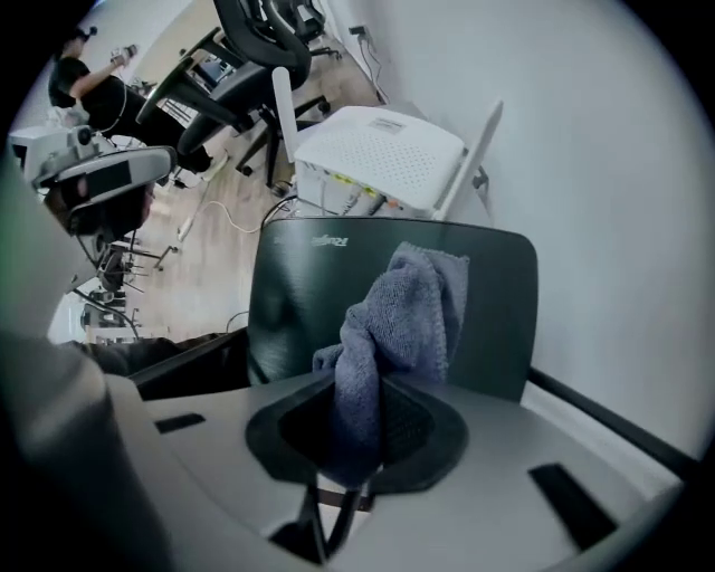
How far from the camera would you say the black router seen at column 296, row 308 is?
12.9 centimetres
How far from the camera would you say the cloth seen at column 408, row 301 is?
10.5 centimetres
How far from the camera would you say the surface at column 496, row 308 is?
10.3 centimetres
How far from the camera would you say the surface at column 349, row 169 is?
15.5 centimetres
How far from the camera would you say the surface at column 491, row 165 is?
16.8 centimetres
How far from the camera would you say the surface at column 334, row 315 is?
12.3 centimetres
